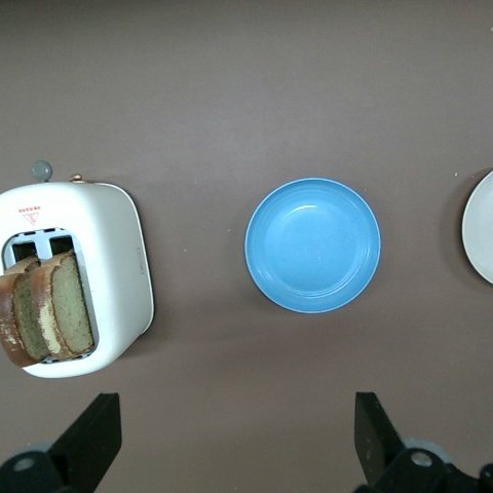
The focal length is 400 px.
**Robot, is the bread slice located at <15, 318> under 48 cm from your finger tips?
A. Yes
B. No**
A

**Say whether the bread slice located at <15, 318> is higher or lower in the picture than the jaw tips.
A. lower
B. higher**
B

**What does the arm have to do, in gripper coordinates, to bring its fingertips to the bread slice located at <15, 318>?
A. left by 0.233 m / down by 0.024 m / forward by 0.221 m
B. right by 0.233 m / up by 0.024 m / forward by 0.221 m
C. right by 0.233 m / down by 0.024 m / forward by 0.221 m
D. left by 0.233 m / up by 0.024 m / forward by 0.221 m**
A

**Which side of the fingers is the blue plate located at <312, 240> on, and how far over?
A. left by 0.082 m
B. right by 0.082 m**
B

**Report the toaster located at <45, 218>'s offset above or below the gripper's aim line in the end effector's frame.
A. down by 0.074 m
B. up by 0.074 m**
B

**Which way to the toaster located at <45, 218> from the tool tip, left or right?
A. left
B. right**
A

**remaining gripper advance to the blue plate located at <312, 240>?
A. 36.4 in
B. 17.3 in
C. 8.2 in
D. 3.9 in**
B

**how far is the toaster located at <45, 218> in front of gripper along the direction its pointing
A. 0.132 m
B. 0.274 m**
B

